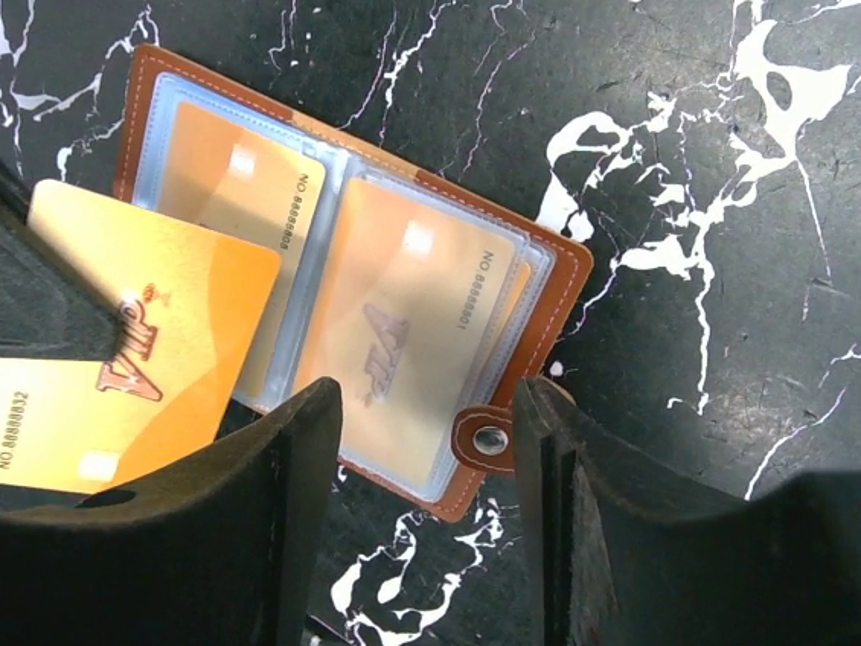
Prompt: Gripper fingertips — closer to the card holder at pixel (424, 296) or the tan credit card at pixel (69, 425)?
Response: closer: the card holder

